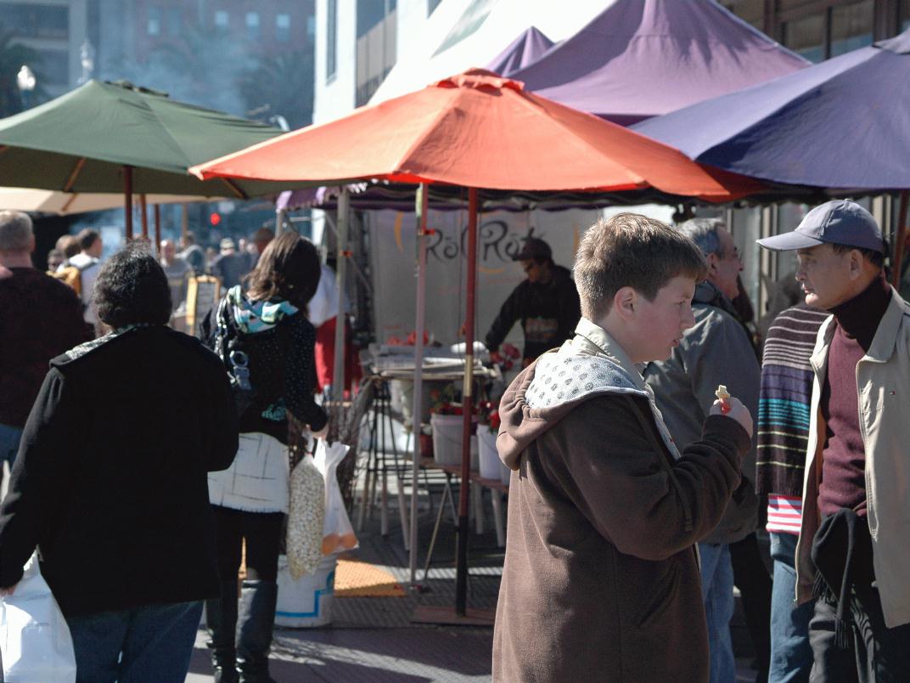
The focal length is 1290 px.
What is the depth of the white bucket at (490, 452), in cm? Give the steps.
Edges: (488, 426), (490, 480)
Actual span ≈ 30.0 cm
Span in pixels = √((490 - 488)² + (480 - 426)²) = 54 px
Distance from the camera = focal length · actual span / span in pixels = 1290 · 30.0 / 54 = 716.7 cm
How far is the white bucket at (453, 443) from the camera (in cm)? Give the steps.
Edges: (457, 415), (458, 469)
Actual span ≈ 31.3 cm
Span in pixels = √((458 - 457)² + (469 - 415)²) = 54 px
Distance from the camera = focal length · actual span / span in pixels = 1290 · 31.3 / 54 = 747.7 cm
